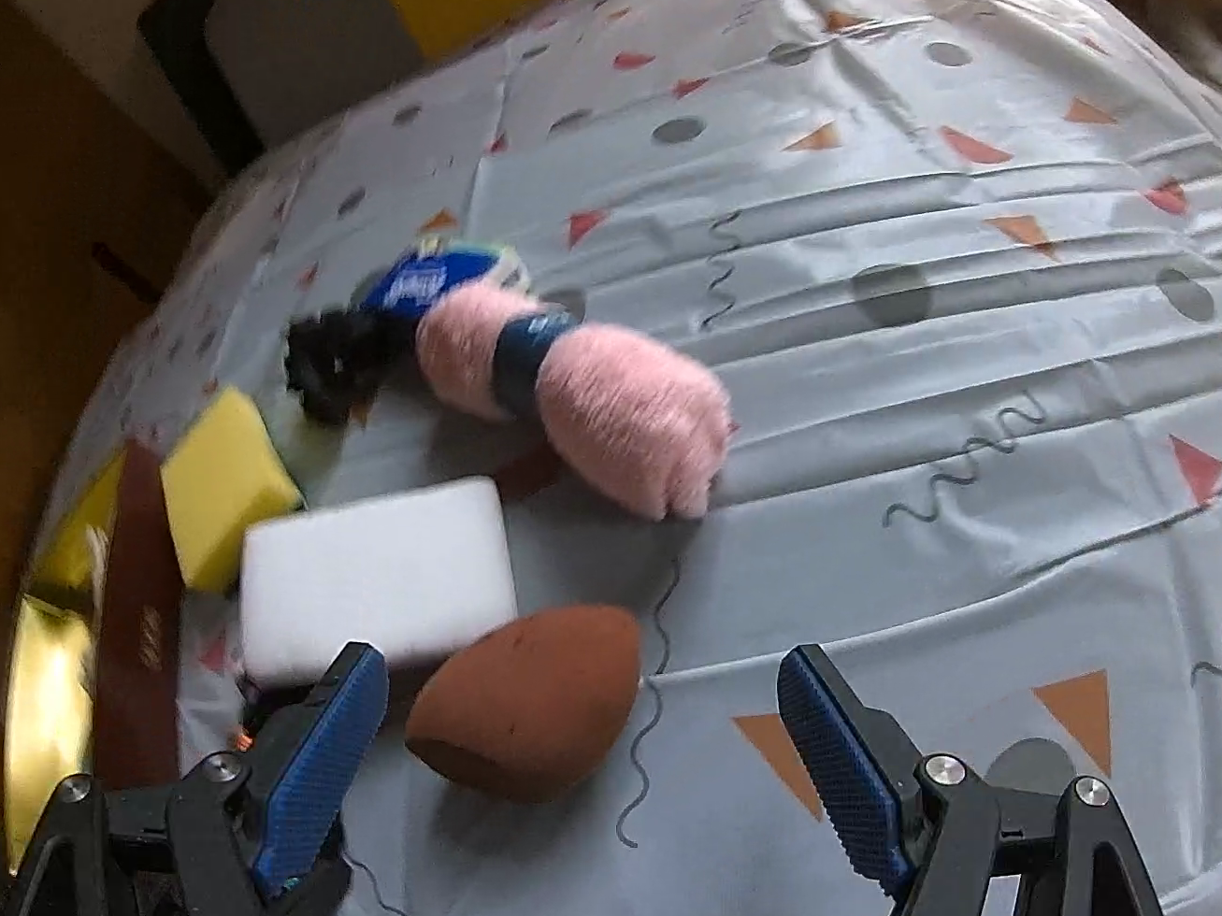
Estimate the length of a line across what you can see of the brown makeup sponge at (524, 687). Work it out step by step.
Physical size ≈ 4.4 cm
Opposite edges: (464, 649), (612, 743)
Apparent size = √((612 − 464)² + (743 − 649)²) = 175 px
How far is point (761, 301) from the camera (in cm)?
20.0
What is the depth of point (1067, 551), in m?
0.121
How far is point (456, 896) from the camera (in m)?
0.145
